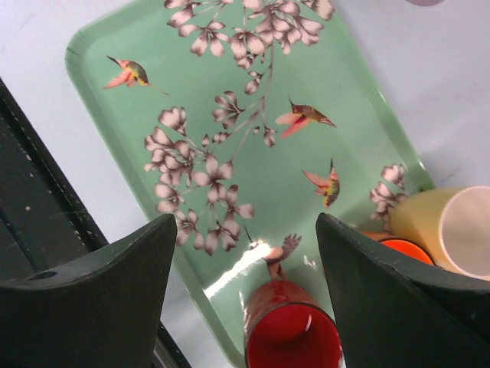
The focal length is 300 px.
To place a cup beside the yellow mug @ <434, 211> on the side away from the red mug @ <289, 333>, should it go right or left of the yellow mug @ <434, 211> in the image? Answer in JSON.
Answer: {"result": "right"}
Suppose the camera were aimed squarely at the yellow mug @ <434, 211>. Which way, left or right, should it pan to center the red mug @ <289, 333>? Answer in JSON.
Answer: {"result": "left"}
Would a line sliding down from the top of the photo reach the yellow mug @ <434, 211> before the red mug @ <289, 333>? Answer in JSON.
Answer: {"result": "yes"}
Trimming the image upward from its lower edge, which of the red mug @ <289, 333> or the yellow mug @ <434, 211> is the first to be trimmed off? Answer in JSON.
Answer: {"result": "the red mug"}
